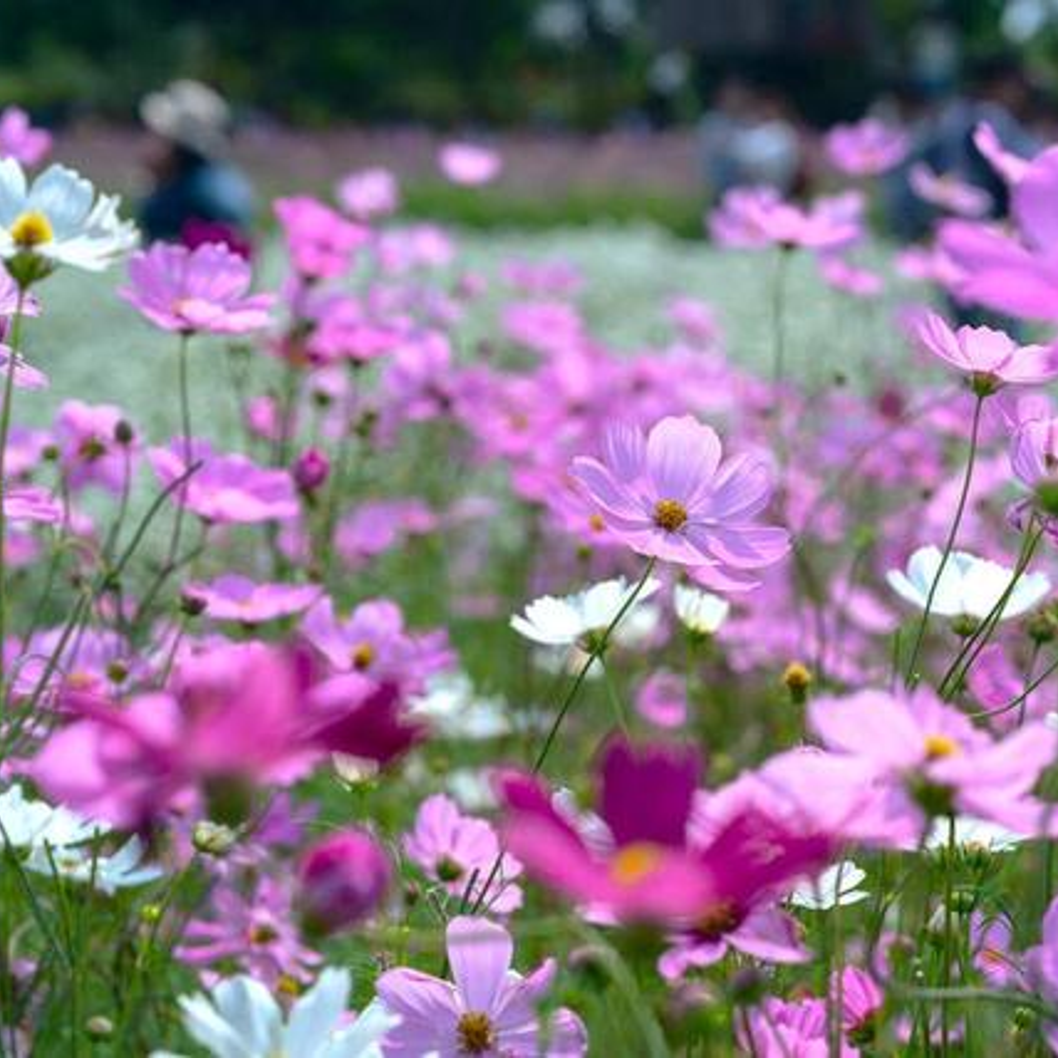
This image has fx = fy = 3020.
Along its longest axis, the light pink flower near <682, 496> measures 3 inches.
